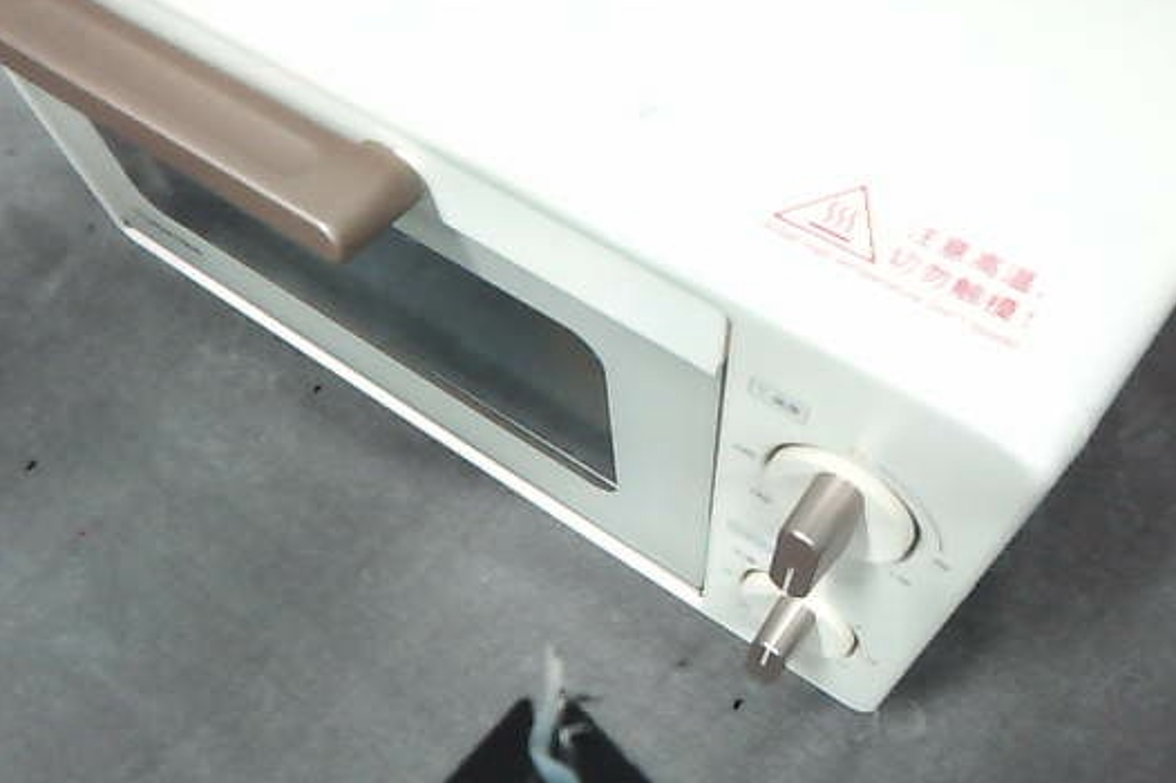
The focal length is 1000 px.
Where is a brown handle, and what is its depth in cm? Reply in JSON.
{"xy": [332, 191], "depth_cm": 21.7}
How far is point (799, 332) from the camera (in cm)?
18.3
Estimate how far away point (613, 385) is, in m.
0.246
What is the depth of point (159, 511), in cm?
40.3
